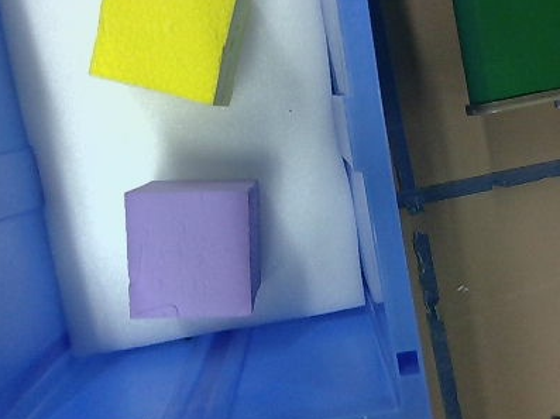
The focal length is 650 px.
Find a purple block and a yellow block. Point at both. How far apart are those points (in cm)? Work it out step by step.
Purple block: pixel (192, 247), depth ≈ 30.4 cm
Yellow block: pixel (165, 19), depth ≈ 29.6 cm
Difference in the image plane ≈ 10.5 cm
Depth difference = 30.4 - 29.6 = 0.8 cm
Total distance = √(difference in the image plane² + depth difference²) = √(10.5² + 0.8²) = 10.5 cm
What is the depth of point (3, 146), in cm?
33.8
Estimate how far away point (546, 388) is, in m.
0.407
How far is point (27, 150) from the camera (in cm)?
35.6
